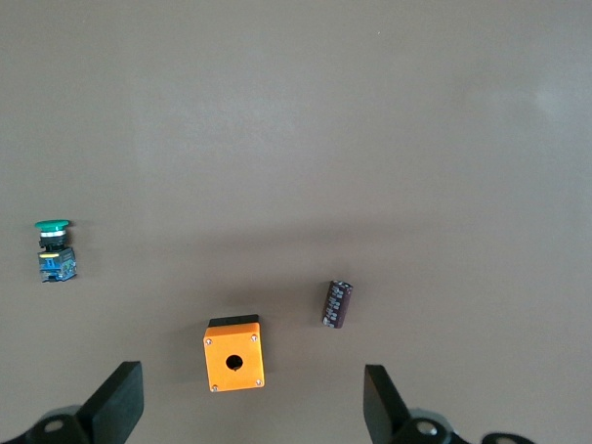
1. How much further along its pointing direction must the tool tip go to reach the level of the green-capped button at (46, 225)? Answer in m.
0.320
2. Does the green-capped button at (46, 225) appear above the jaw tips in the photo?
yes
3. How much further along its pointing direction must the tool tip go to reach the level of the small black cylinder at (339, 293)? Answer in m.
0.356
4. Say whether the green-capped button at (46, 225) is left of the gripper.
yes
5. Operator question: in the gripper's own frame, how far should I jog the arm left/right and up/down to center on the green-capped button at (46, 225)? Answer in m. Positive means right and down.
(-0.284, -0.037)
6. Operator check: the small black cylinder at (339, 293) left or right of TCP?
right
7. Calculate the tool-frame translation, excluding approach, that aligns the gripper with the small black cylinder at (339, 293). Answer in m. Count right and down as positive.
(0.094, 0.062)
